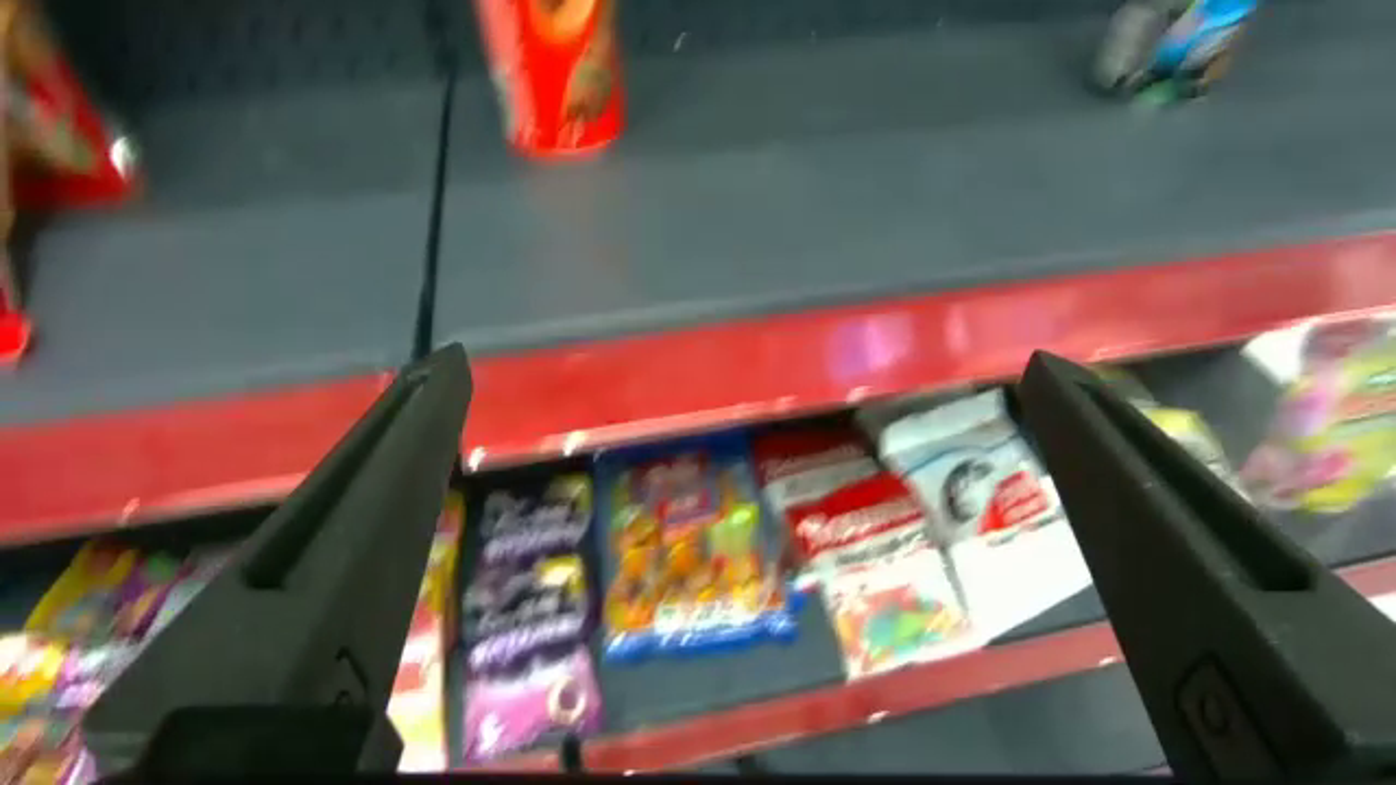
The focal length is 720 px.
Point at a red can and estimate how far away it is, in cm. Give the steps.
Position in the image: (550, 35)
Opposite edges: (494, 80), (618, 71)
Span in pixels = √((618 - 494)² + (80 - 71)²) = 124 px
Real span ≈ 6.4 cm
Distance = focal length · real span / span in pixels = 720 · 6.4 / 124 = 37.2 cm
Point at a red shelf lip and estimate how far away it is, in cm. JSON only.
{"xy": [594, 393], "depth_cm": 27.7}
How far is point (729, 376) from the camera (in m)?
0.285
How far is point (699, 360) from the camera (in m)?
0.281
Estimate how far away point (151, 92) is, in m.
0.461
